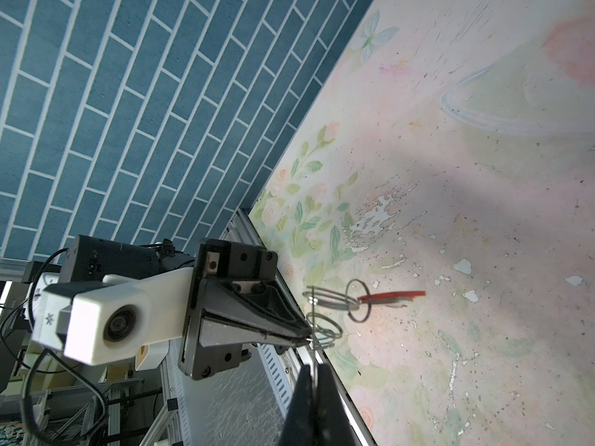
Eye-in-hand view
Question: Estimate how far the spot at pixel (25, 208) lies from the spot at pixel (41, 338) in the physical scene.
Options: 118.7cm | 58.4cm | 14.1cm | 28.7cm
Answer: 58.4cm

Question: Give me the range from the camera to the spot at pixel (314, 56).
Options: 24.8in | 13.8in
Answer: 24.8in

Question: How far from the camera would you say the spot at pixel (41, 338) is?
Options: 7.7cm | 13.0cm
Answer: 13.0cm

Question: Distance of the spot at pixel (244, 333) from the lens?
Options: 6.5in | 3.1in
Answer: 6.5in

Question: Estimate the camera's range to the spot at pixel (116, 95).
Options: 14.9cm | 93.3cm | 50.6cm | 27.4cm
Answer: 50.6cm

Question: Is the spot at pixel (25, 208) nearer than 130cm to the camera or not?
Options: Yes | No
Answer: Yes

